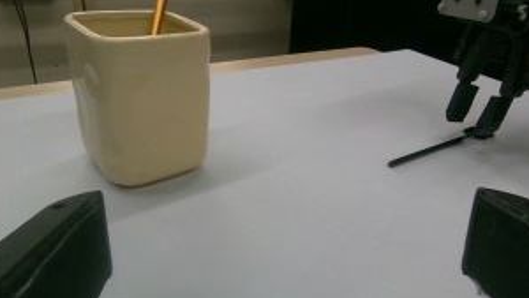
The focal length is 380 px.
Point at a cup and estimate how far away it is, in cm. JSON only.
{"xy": [140, 73], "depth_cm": 23.8}
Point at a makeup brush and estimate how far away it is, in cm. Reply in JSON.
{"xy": [156, 25], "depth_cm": 29.5}
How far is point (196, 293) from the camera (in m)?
0.212
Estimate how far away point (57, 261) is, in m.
0.070
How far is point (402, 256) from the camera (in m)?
0.250
